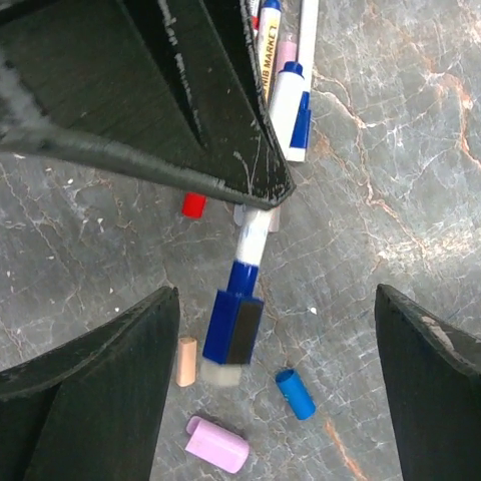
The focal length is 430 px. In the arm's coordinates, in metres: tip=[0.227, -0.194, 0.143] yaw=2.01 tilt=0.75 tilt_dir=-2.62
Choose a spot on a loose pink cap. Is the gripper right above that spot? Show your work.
Loose pink cap: pixel (216, 445)
Spot straight below the gripper: (293, 242)
Offset right in the picture ≈ -0.050 m
Offset up in the picture ≈ -0.134 m
Picture right, in the arm's axes = (cos(yaw), sin(yaw)) = (cos(2.01), sin(2.01)) = (-0.425, 0.905)
Picture up, in the arm's axes = (-sin(yaw), cos(yaw)) = (-0.905, -0.425)
Move = offset right × picture right + offset up × picture up = -0.050 × (-0.425, 0.905) + (-0.134) × (-0.905, -0.425) = (0.143, 0.012) m
New position = tip + move = (0.227, -0.194) + (0.143, 0.012) = (0.370, -0.182) m
Distance to move = √(0.143² + 0.012²) = 0.144 m
Lined up (within 0.02 m)? 0.144 ≥ 0.02, so no
